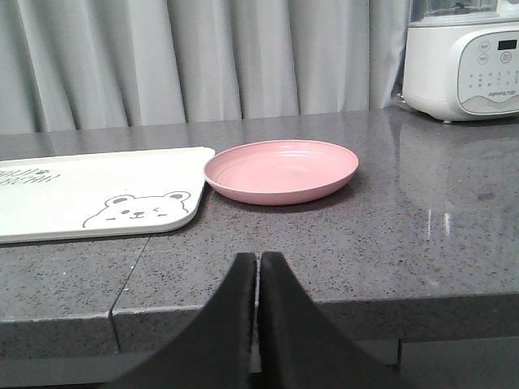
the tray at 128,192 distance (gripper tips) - 0.434m
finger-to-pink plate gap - 0.429m
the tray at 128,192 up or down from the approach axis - down
